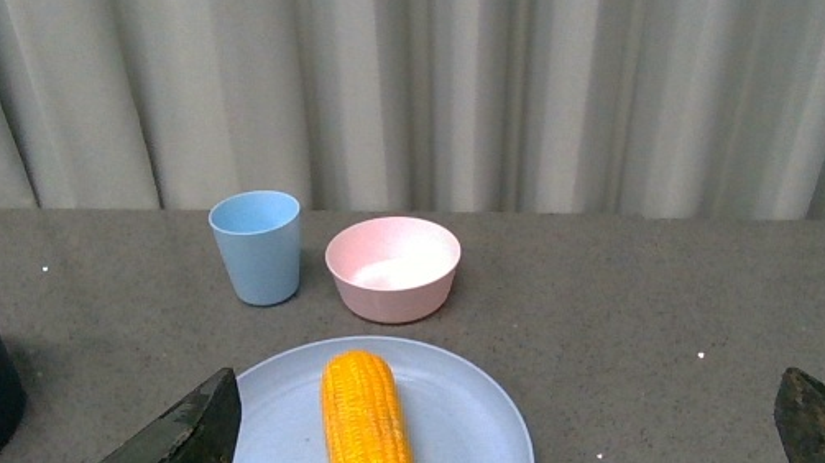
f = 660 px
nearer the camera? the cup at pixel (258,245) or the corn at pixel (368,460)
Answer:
corn
